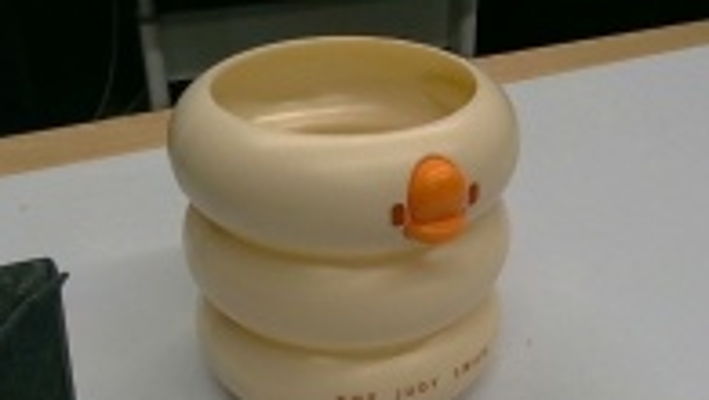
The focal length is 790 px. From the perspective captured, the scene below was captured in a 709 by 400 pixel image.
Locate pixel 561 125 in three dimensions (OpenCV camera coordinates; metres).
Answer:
(0.117, -0.042, 0.446)

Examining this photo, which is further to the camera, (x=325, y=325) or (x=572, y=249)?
(x=572, y=249)

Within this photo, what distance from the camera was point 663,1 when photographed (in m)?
1.47

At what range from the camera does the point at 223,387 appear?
10.32 inches

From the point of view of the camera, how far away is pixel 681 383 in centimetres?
26.0

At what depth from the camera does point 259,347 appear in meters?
0.23

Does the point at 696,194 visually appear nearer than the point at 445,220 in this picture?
No

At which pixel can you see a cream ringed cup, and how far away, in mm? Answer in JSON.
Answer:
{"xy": [343, 230], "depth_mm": 200}

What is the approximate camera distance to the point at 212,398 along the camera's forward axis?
25.8cm

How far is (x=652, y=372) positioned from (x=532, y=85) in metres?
0.27

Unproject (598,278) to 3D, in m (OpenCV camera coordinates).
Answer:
(0.099, 0.032, 0.315)

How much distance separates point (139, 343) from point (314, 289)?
0.329ft

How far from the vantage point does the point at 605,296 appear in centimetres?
30.5

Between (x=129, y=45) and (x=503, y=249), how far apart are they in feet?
5.12

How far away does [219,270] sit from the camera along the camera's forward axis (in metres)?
0.22

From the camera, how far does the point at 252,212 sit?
204 millimetres

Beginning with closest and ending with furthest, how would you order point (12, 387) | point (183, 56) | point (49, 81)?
point (12, 387) < point (49, 81) < point (183, 56)

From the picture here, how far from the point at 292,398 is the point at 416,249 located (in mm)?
61
